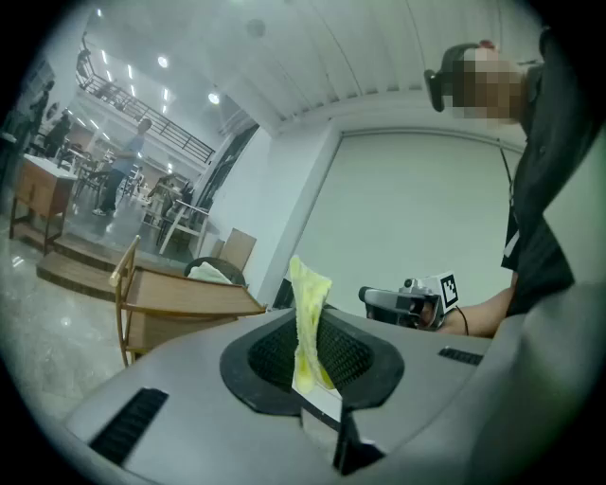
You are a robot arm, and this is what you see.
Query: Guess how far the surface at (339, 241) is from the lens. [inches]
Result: Roughly 45.3in.
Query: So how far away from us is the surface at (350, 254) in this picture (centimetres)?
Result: Roughly 106.4cm.
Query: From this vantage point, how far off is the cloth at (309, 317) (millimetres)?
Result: 90mm or so.
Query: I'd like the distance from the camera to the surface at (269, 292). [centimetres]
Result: Estimated at 127.2cm.
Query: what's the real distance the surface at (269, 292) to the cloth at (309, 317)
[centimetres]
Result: Roughly 130.5cm in a straight line.
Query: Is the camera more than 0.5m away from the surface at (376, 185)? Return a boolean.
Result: True
